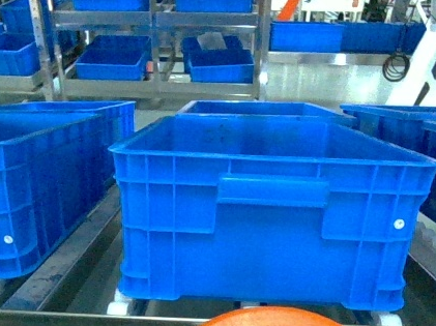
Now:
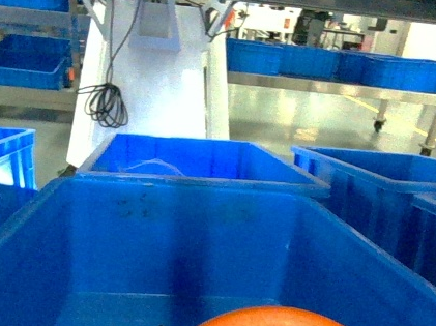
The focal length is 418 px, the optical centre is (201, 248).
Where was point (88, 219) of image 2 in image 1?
[184, 144]
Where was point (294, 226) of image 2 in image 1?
[327, 144]
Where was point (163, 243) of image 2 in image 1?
hidden
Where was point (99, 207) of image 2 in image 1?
[192, 135]
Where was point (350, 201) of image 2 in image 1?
[381, 136]
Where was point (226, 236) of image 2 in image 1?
[278, 154]
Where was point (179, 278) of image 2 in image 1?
hidden
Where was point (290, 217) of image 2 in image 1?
[324, 139]
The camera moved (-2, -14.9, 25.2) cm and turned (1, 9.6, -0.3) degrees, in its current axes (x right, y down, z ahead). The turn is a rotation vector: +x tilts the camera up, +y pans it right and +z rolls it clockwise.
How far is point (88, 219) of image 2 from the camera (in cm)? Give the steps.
Match in image 1: (184, 144)
Lens distortion: small
Without the rotation = (184, 144) rotated by (-1, -9.6, 0.3) degrees = (113, 149)
Shift in y = 149 - 219 = -70 px
Pixels from centre = 149 - 248 = -99 px
Depth = (focal length × move down - pixels from centre × move ahead) / shift = (418 × (-14.9) - (-99) × 25.2) / (-70) = (-6228.2 - (-2494.8)) / (-70) = -3733.4 / (-70) = 53.3 cm
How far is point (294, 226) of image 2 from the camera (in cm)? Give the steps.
Match in image 1: (327, 144)
Lens distortion: small
Without the rotation = (327, 144) rotated by (-1, -9.6, 0.3) degrees = (254, 156)
Shift in y = 156 - 226 = -70 px
Pixels from centre = 156 - 248 = -92 px
Depth = (focal length × move down - pixels from centre × move ahead) / shift = (418 × (-14.9) - (-92) × 25.2) / (-70) = (-6228.2 - (-2318.4)) / (-70) = -3909.8 / (-70) = 55.9 cm
